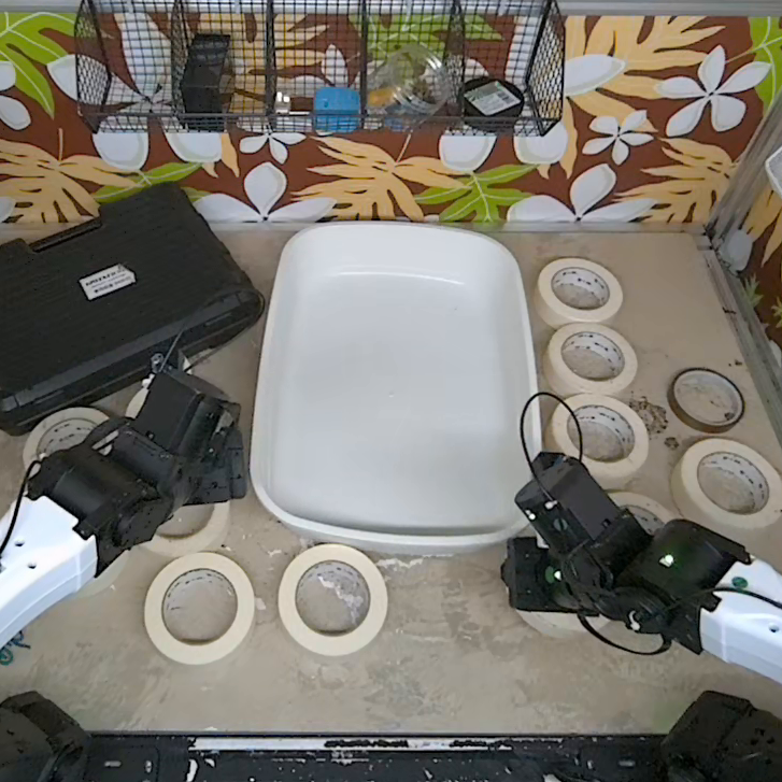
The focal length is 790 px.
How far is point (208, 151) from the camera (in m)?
1.176
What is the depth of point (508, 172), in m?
1.203
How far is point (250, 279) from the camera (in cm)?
108.3
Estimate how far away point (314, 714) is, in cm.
80.4
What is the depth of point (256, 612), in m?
0.846
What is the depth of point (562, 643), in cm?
84.6
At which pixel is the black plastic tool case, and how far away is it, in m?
(145, 285), 1.068 m
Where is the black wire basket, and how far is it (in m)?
(192, 46), 0.995 m
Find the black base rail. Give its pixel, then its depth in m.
(145, 779), 0.755 m
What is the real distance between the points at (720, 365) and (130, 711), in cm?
85.7
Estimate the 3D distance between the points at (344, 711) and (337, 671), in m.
0.039
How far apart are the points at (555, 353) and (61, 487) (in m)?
0.707
